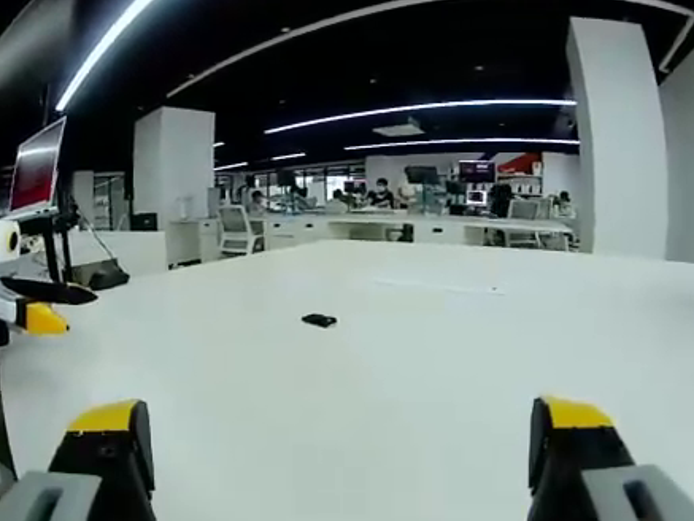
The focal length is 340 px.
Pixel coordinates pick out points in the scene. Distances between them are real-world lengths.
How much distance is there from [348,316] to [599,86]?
348.2cm

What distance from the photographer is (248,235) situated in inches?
133.40

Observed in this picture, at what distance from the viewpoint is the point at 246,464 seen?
0.164m

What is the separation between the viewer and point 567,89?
134.20 inches

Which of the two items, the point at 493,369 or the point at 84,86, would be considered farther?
the point at 84,86

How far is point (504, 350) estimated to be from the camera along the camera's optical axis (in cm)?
32.0

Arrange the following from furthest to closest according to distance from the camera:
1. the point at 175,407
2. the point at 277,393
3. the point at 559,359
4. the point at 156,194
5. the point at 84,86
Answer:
the point at 156,194 > the point at 84,86 > the point at 559,359 > the point at 277,393 > the point at 175,407

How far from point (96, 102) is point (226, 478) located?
5.649m

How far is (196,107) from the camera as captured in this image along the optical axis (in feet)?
15.611

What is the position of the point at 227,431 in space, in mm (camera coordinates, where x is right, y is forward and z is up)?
(-80, 196, -116)

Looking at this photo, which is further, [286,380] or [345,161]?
[345,161]

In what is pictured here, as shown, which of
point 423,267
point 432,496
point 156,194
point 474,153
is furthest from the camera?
point 474,153

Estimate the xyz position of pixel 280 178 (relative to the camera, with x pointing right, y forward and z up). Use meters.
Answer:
(-1.101, 5.363, 1.357)

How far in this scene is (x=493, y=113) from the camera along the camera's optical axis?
465.6cm

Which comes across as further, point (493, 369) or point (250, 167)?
point (250, 167)

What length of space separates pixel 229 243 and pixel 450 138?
12.638 ft

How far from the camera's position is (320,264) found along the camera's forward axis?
34.04 inches

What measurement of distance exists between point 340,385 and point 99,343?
0.293m

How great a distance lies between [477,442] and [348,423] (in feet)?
0.290

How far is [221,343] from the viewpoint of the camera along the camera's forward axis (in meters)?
0.348

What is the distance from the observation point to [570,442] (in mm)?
64

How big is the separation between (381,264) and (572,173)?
5.119m

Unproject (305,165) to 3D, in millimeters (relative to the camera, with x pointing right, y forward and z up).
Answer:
(-710, 5604, 1634)
